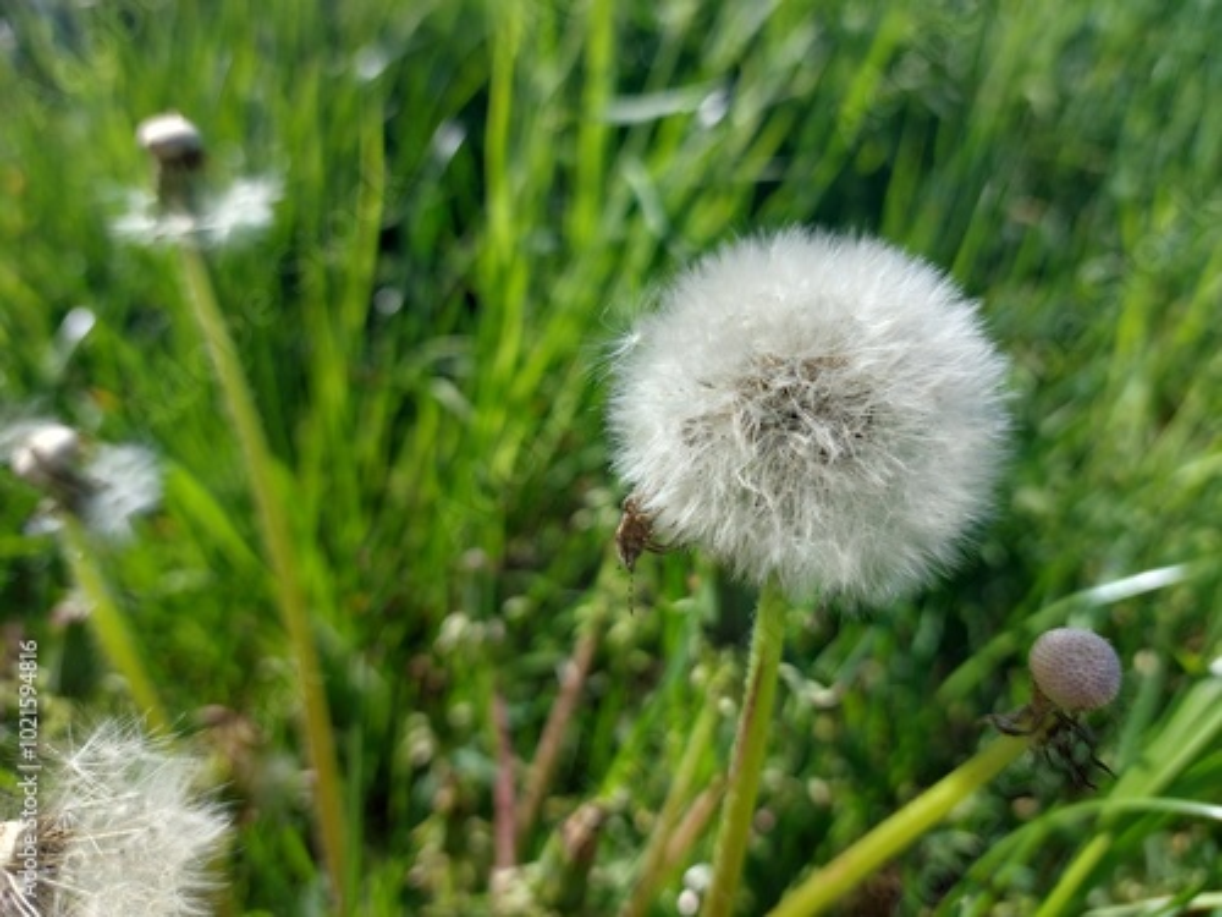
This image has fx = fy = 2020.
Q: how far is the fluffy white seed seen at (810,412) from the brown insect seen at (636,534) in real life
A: about 0.025 m
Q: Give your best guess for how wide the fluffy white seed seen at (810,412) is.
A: about 0.045 m
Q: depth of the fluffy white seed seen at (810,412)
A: about 0.229 m
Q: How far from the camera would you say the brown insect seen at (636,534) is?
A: about 0.236 m
